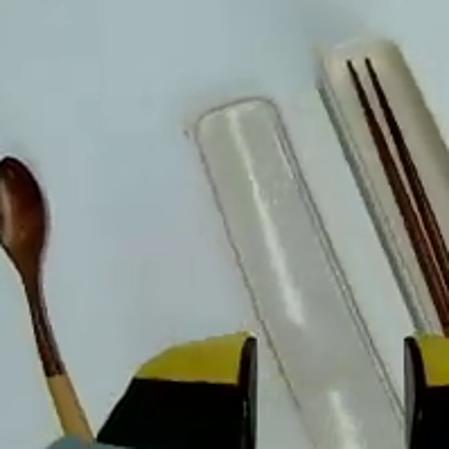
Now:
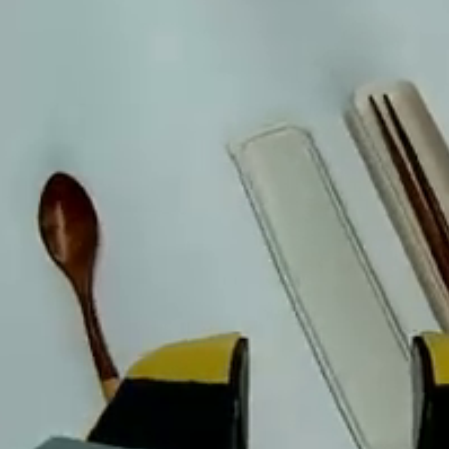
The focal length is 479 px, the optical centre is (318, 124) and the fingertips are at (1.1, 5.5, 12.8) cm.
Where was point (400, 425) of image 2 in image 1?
[364, 431]
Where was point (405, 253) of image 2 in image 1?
[378, 241]
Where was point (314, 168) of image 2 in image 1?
[279, 144]
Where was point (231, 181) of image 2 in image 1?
[187, 161]
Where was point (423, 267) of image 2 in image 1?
[398, 256]
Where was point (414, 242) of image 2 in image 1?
[390, 229]
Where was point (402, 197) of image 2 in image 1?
[380, 178]
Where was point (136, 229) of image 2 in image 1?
[85, 215]
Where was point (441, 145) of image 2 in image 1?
[427, 118]
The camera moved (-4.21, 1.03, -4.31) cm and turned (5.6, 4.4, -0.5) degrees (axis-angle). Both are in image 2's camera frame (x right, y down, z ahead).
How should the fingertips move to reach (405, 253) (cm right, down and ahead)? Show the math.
In image 1: (378, 241)
Lens distortion: small
Without the rotation = (378, 241) rotated by (-5.6, -4.4, 0.5) degrees = (341, 291)
Disparity in x = 341 - 405 = -64 px
Pixels from centre = 341 - 318 = 23 px
Depth = (focal length × move right - pixels from centre × move ahead) / disparity = (479 × (-4.21) - 23 × (-4.31)) / (-64) = (-2016.59 - (-99.13)) / (-64) = -1917.46 / (-64) = 30.0 cm
Right of the camera ≈ 5.6 cm
Down from the camera ≈ 8.4 cm
Offset = (right, down, depth) - fingertips = (5.6, 8.4, 30.0) - (1.1, 5.5, 12.8) = (4.5, 2.9, 17.2) cm
Between the fingers? no
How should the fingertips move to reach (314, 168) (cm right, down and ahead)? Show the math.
In image 1: (279, 144)
Lens distortion: small
Without the rotation = (279, 144) rotated by (-5.6, -4.4, 0.5) degrees = (241, 191)
Disparity in x = 241 - 314 = -73 px
Pixels from centre = 241 - 318 = -77 px
Depth = (focal length × move right - pixels from centre × move ahead) / disparity = (479 × (-4.21) - (-77) × (-4.31)) / (-73) = (-2016.59 - 331.87) / (-73) = -2348.46 / (-73) = 32.2 cm
Right of the camera = (x - centre x) × depth / focal length = (314 - 318) × 32.2 / 479 = -0.3 cm
Down from the camera = (y - centre y) × depth / focal length = (168 - 124) × 32.2 / 479 = 3.0 cm
Offset = (right, down, depth) - fingertips = (-0.3, 3.0, 32.2) - (1.1, 5.5, 12.8) = (-1.4, -2.5, 19.4) cm
Between the fingers? no
